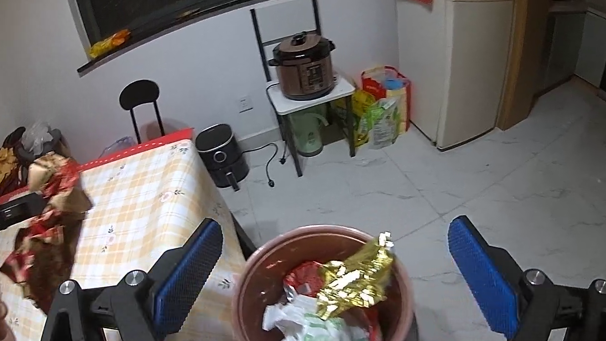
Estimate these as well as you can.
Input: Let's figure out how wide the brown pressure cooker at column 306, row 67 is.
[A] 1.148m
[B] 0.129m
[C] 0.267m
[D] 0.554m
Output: C
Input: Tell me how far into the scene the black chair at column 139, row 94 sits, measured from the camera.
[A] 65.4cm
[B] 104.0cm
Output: B
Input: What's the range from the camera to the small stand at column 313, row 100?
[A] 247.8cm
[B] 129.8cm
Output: B
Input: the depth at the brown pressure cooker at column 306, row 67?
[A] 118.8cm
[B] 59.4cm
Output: A
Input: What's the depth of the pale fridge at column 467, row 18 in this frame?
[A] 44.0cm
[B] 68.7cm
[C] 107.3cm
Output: C
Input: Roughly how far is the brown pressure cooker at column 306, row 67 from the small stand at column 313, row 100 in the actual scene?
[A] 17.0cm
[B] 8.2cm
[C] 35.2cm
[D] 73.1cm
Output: A
